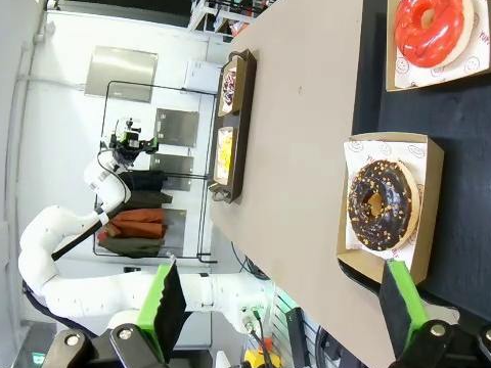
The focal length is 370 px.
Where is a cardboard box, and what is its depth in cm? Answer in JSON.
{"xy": [370, 266], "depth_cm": 38.5}
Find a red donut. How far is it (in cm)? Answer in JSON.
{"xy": [434, 20], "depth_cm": 30.2}
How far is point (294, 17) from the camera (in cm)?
69.4
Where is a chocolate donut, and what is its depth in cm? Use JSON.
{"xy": [385, 197], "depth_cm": 35.7}
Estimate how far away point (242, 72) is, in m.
0.880
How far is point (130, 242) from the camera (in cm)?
383.5
